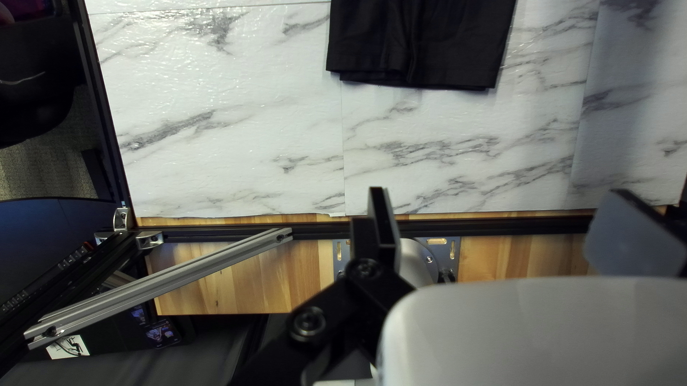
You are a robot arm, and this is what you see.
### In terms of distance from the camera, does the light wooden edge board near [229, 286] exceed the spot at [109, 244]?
Yep

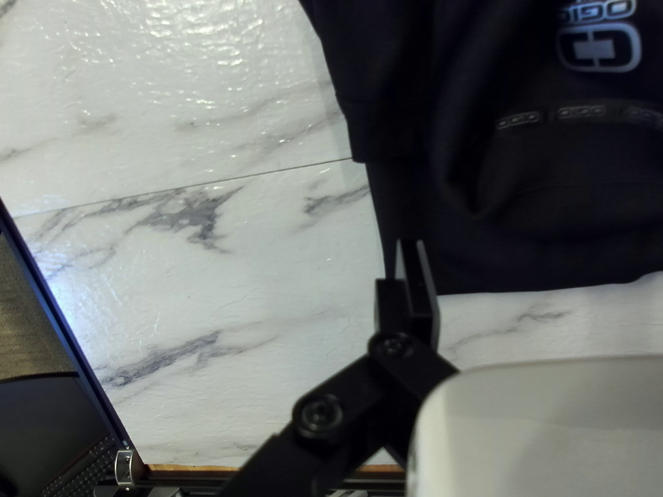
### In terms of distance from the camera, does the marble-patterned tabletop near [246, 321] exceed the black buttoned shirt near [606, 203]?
Yep

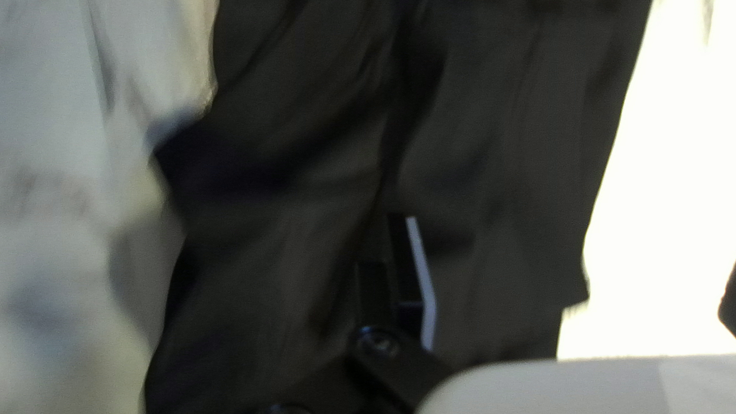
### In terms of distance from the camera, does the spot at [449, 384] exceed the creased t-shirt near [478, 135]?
Nope

